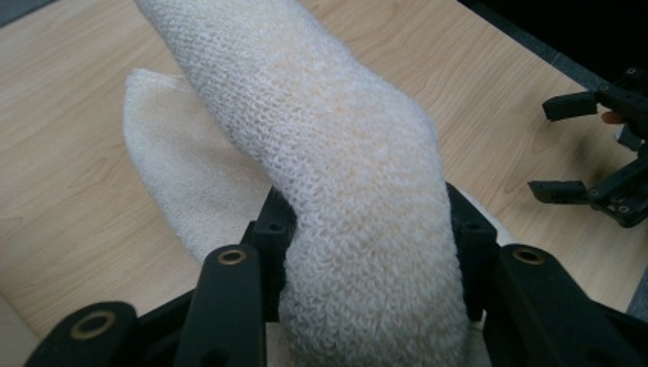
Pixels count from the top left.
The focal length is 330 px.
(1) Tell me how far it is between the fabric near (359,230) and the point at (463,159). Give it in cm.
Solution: ~27.7 cm
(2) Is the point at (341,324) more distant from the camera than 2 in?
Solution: Yes
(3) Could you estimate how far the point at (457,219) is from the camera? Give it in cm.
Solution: ~8.2 cm
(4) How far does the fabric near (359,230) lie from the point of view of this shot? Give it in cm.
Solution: ~7.4 cm
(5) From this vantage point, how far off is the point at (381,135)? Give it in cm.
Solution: ~8.2 cm
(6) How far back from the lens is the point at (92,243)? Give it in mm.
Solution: ~256 mm
